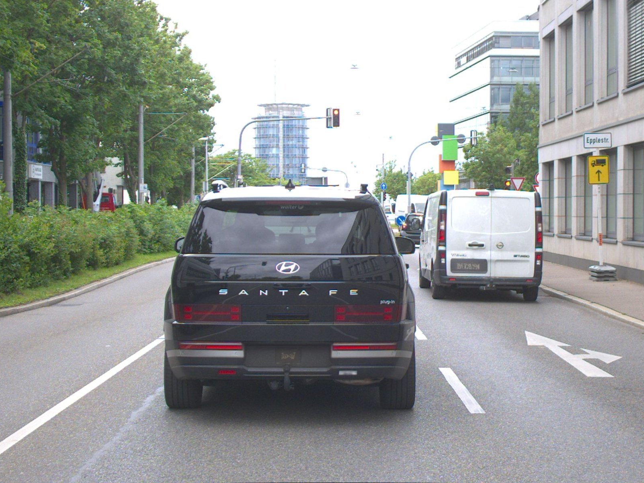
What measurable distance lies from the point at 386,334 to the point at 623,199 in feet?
75.0

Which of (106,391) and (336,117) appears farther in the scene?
(336,117)

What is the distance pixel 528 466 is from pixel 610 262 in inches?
922

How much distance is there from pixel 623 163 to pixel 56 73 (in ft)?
89.7

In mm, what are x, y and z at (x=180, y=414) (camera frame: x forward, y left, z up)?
(10061, 1031, -1253)

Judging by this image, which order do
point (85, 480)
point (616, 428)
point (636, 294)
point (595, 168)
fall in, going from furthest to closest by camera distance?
point (595, 168) → point (636, 294) → point (616, 428) → point (85, 480)

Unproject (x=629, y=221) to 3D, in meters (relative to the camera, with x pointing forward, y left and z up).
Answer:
(28.85, -6.44, 0.41)

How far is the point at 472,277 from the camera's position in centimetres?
2321

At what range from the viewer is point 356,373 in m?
9.24

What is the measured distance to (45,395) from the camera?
11.8 m

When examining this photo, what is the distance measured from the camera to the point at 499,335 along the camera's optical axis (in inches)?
688

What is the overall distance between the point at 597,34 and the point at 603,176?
6.45m

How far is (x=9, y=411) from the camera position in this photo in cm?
1082

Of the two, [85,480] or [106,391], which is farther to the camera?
[106,391]

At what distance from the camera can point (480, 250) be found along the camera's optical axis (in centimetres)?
2325

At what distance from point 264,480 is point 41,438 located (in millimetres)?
2152

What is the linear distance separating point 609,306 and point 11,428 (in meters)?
14.0

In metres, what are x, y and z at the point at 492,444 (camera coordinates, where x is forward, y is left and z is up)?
(9.22, -1.14, -1.35)

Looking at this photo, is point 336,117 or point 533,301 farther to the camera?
point 336,117

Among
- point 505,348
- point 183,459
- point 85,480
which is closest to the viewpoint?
point 85,480

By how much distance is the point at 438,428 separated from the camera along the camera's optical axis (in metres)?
10.0

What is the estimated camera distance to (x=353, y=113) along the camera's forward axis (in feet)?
219

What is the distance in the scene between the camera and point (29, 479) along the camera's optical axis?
8.00 metres
